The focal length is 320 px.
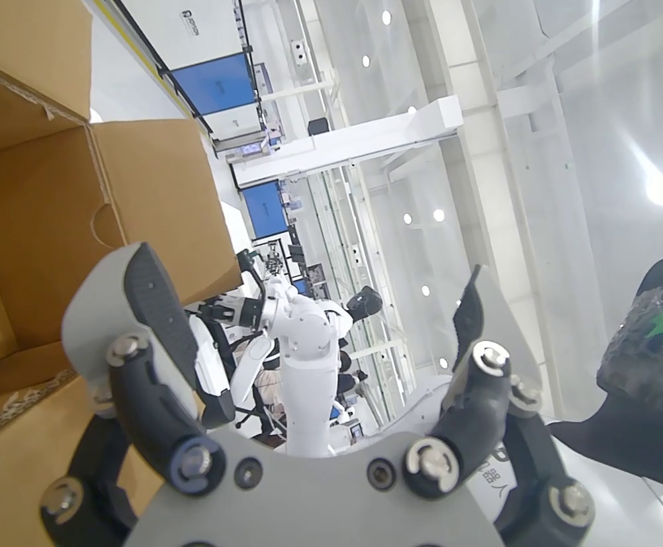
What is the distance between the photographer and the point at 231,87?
151.56 inches

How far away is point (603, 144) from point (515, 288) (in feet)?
8.234

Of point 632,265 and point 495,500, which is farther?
point 632,265

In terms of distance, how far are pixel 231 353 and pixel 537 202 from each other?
5.087 metres

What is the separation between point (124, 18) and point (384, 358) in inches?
275.14

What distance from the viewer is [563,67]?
3.825 meters

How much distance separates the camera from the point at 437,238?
6.470 metres

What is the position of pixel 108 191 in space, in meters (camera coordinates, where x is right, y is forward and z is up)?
(-0.246, 0.326, 0.090)

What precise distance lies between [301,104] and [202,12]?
3.835m

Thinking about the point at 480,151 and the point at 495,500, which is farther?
the point at 480,151

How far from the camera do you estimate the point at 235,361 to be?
229.0cm

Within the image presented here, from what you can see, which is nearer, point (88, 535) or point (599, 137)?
point (88, 535)

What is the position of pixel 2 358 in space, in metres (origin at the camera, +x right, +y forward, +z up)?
(-0.349, 0.308, -0.092)

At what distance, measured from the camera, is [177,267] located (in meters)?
0.371

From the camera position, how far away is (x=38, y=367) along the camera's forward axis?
24.4cm

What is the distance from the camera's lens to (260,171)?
6.012 metres

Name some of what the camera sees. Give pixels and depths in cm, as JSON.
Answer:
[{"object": "box wall", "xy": [36, 214], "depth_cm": 31.6}]

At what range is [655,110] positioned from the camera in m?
3.120
